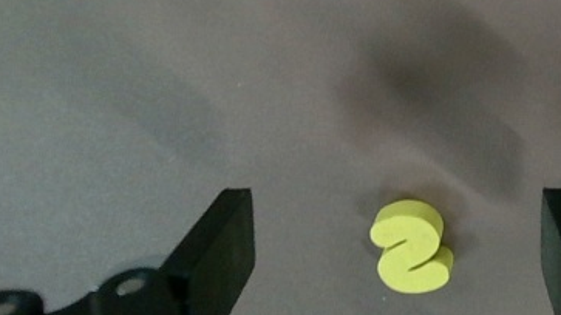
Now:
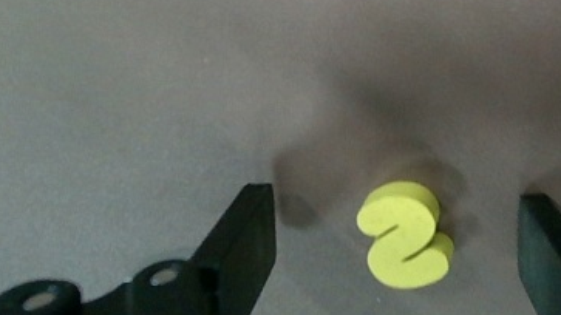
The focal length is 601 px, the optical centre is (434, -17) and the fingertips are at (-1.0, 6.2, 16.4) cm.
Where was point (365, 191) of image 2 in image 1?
[378, 207]
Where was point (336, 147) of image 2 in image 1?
[350, 156]
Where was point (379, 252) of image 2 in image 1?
[388, 262]
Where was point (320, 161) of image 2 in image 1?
[336, 170]
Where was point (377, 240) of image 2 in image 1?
[387, 251]
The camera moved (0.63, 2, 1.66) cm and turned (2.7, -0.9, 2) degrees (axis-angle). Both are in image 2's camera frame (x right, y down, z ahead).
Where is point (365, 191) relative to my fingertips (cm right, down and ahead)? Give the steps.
Same point in image 1: (378, 207)
Lens distortion: small
With the camera's turn undone = (378, 207) rotated by (-2.7, 0.9, -2) degrees = (395, 241)
Disparity in y = 241 - 191 = 50 px
Pixels from centre = 241 - (-17) = 258 px
Depth = (focal length * move down - pixels from centre * move ahead) / disparity = (601 * 2 - 258 * 1.66) / 50 = (1202 - 428.28) / 50 = 773.72 / 50 = 15.5 cm
Right of the camera = (x - centre x) * depth / focal length = (365 - 434) * 15.5 / 601 = -1.8 cm
Down from the camera = (y - centre y) * depth / focal length = (191 - (-17)) * 15.5 / 601 = 5.4 cm
Offset = (right, down, depth) - fingertips = (-1.8, 5.4, 15.5) - (-1.0, 6.2, 16.4) = (-0.8, -0.8, -0.9) cm
Between the fingers? yes
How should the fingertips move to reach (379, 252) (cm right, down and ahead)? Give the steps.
Same point in image 1: (388, 262)
Lens distortion: small
With the camera's turn undone = (388, 262) rotated by (-2.7, 0.9, -2) degrees = (407, 298)
Disparity in y = 298 - 252 = 46 px
Pixels from centre = 298 - (-17) = 315 px
Depth = (focal length * move down - pixels from centre * move ahead) / disparity = (601 * 2 - 315 * 1.66) / 46 = (1202 - 522.9) / 46 = 679.1 / 46 = 14.8 cm
Right of the camera = (x - centre x) * depth / focal length = (379 - 434) * 14.8 / 601 = -1.4 cm
Down from the camera = (y - centre y) * depth / focal length = (252 - (-17)) * 14.8 / 601 = 6.6 cm
Offset = (right, down, depth) - fingertips = (-1.4, 6.6, 14.8) - (-1.0, 6.2, 16.4) = (-0.4, 0.4, -1.6) cm
Between the fingers? yes
